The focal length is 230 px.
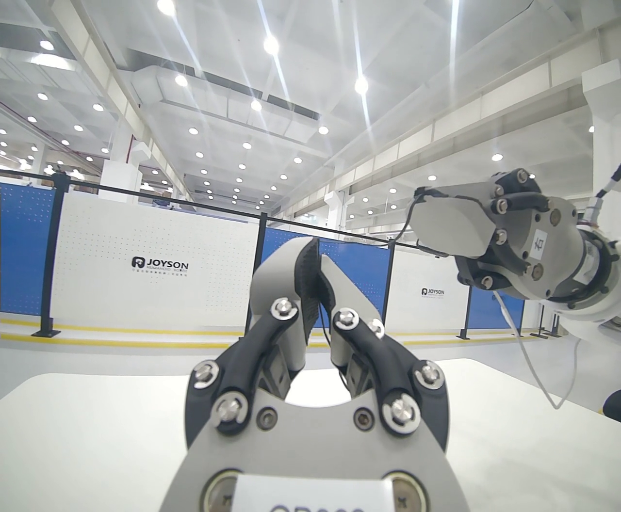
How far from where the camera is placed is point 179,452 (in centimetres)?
24.6

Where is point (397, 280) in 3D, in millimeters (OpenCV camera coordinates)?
(936, 271, 2673)

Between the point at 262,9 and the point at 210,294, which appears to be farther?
the point at 262,9

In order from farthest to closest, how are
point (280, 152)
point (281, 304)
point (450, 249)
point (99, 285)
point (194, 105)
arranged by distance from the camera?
1. point (280, 152)
2. point (194, 105)
3. point (99, 285)
4. point (450, 249)
5. point (281, 304)

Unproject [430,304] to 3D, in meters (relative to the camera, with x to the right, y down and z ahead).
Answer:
(1.407, 0.594, 2.834)

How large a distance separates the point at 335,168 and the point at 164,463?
6.793 meters

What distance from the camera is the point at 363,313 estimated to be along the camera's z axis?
3.61 inches

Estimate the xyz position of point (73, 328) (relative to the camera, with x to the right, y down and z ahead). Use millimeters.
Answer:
(-1835, 542, 1641)

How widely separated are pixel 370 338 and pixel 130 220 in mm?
2181

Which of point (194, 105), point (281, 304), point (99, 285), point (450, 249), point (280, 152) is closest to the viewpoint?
point (281, 304)

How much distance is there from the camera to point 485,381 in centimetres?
53.4

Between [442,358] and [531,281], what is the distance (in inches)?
106.89

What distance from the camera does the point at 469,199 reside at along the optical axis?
135 millimetres

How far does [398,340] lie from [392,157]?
4.399 meters

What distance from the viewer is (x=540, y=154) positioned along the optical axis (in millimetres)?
3956

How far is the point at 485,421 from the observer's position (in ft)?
1.237

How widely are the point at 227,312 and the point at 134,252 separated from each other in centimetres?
86.4

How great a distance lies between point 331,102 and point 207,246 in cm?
413.0

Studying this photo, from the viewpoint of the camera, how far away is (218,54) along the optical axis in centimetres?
359.4

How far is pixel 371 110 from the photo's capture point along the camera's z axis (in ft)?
15.275

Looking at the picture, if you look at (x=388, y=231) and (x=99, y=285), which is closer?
(x=99, y=285)

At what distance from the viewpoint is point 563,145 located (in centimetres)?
358.5

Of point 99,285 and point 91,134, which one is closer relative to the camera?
point 99,285
